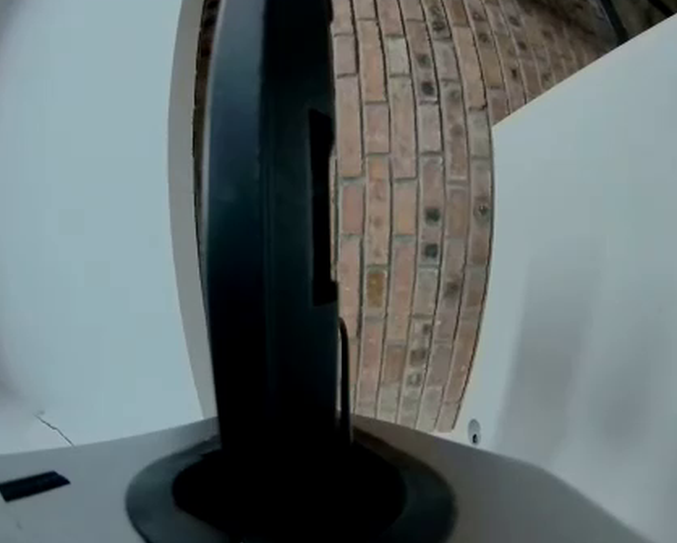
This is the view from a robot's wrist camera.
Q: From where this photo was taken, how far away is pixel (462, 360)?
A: Roughly 692 mm.
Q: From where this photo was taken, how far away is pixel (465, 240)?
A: Roughly 641 mm.
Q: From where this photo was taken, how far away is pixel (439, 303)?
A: Roughly 668 mm.
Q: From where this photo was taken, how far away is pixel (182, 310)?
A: Roughly 506 mm.
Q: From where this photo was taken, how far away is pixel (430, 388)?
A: Roughly 709 mm.
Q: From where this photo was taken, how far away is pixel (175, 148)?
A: Roughly 478 mm.
